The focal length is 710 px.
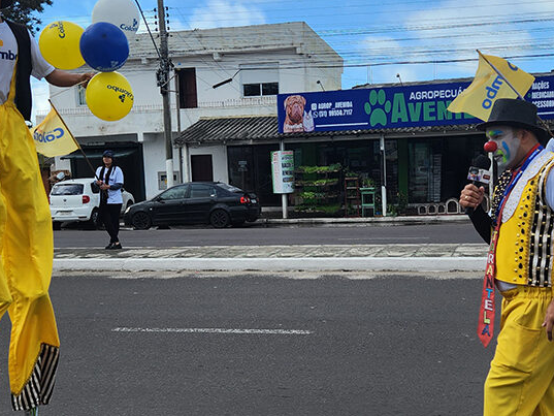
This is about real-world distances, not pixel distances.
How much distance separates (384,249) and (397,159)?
15.3 meters

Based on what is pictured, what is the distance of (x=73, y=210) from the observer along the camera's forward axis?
22.5m

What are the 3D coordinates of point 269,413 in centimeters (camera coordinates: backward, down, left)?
(-423, 123, 4)

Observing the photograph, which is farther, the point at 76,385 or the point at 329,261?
the point at 329,261

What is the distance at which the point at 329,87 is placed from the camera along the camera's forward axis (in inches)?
1272

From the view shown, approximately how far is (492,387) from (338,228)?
671 inches

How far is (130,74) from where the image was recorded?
3042 cm

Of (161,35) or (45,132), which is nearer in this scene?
(45,132)

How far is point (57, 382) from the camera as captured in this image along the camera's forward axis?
16.5ft

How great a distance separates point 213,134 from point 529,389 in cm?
2411

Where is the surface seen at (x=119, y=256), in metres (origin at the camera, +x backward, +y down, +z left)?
(-11.43, 0.78, 2.52)

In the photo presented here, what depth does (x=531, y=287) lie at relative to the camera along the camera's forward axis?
2.78 metres

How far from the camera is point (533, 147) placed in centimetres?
290

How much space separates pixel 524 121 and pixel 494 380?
1.04m

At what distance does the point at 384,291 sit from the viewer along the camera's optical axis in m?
8.21

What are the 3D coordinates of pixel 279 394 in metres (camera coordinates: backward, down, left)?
(-4.59, 1.21, -0.01)

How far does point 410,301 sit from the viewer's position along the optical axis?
7.53m

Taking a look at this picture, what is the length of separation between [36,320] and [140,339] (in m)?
2.72

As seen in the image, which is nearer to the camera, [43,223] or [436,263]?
[43,223]

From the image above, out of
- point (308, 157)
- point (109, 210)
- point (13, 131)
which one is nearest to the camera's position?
point (13, 131)

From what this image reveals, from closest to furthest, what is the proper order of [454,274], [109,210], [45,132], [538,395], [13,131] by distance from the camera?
[538,395], [13,131], [45,132], [454,274], [109,210]

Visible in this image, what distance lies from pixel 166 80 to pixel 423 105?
27.8ft

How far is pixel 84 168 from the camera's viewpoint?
1282 inches
